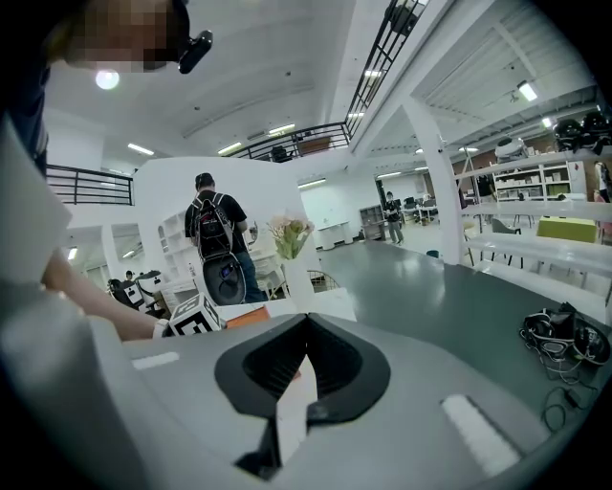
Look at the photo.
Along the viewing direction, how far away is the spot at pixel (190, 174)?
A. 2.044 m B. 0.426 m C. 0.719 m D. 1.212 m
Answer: A. 2.044 m
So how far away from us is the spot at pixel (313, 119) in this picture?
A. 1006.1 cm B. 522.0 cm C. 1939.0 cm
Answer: B. 522.0 cm
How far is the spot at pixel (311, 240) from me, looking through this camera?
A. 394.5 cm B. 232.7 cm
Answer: B. 232.7 cm
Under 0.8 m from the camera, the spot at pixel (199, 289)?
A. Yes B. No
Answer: B. No
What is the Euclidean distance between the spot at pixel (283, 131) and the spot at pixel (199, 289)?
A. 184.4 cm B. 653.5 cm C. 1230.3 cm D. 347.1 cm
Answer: B. 653.5 cm
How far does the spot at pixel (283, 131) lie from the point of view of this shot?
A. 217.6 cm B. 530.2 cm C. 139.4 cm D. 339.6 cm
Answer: B. 530.2 cm
